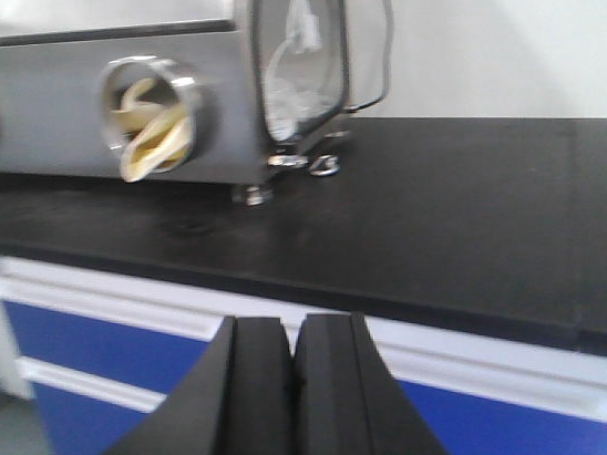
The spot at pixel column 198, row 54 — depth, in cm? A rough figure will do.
66 cm.
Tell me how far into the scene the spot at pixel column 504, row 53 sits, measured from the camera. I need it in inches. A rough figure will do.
41 in.
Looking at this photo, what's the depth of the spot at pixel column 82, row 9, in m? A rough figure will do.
0.69 m.
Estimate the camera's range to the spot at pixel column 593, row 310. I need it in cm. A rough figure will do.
44 cm.
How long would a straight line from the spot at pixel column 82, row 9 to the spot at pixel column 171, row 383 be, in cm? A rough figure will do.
49 cm.
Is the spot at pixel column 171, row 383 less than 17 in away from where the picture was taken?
Nope.
